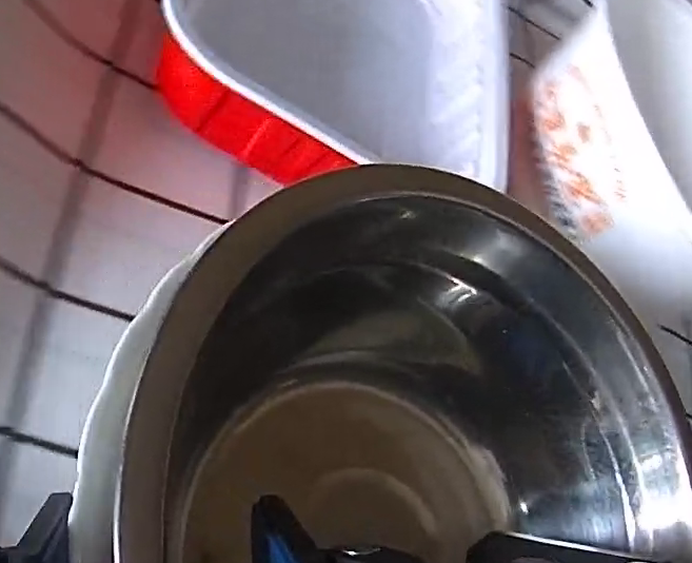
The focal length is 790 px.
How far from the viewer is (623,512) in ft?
0.657

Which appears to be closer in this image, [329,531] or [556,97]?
[329,531]

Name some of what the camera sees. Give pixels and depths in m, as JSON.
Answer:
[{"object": "round stainless-steel bowl", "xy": [426, 367], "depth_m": 0.202}]

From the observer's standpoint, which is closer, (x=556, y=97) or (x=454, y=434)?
(x=454, y=434)

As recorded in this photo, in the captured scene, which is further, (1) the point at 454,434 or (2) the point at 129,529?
(1) the point at 454,434

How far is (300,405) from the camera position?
0.187m

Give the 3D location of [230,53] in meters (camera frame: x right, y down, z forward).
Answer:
(-0.037, -0.078, 0.262)

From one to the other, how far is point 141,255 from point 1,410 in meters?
0.060

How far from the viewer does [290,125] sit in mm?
210

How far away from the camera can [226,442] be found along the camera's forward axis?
17.1 centimetres

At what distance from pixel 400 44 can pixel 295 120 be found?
131 mm

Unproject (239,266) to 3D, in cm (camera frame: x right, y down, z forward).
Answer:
(-1.9, -0.3, 14.0)

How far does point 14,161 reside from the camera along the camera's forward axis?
0.624 ft

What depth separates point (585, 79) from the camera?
261 mm

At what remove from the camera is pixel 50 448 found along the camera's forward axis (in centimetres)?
17.4

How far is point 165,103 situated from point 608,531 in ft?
0.589

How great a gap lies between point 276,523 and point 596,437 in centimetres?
11.2

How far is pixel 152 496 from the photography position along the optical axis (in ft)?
0.375
